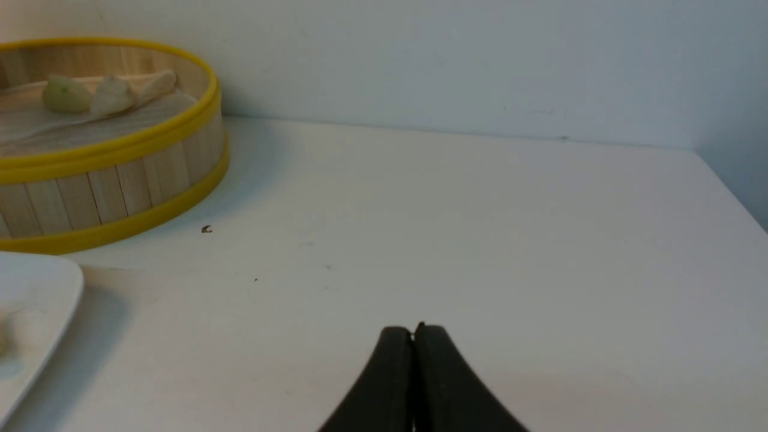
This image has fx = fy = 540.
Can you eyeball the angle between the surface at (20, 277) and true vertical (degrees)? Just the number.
66
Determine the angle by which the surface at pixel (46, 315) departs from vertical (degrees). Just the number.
66
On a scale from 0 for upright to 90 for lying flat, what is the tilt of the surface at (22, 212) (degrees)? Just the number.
2
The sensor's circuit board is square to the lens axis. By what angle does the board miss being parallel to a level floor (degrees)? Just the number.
56
